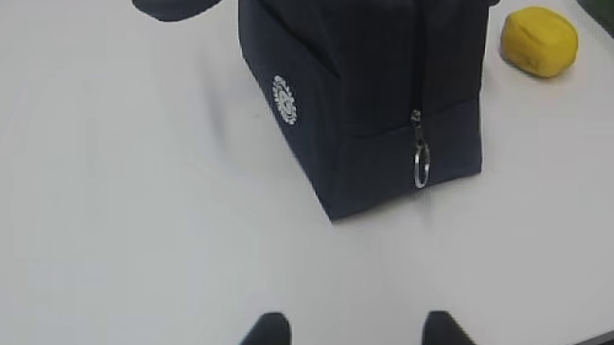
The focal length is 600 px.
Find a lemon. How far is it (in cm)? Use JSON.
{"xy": [539, 41], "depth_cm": 51.1}
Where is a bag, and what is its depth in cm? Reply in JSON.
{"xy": [367, 58], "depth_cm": 35.2}
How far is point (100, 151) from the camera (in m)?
0.51
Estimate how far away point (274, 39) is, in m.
0.43
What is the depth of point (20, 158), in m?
0.52
